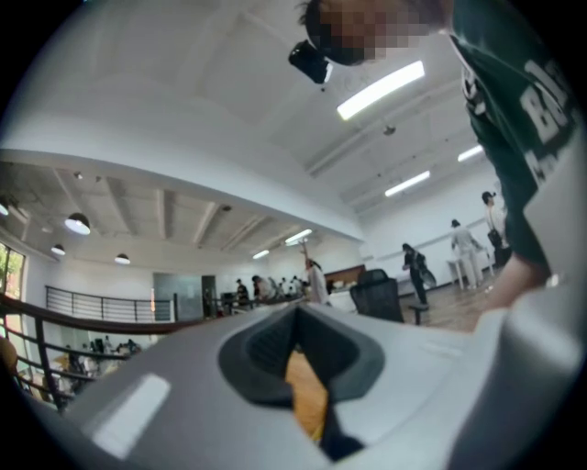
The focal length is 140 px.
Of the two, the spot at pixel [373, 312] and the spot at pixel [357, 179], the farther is the spot at pixel [357, 179].
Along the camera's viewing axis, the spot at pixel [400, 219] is 3.70 m out.
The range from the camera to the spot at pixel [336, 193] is 3.76 m.
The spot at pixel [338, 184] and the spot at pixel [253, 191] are 2.71 m apart.
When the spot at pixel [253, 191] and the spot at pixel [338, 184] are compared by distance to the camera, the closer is the spot at pixel [253, 191].
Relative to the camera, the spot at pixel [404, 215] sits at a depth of 3.64 m.
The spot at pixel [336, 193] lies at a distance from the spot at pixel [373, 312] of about 3.30 m.
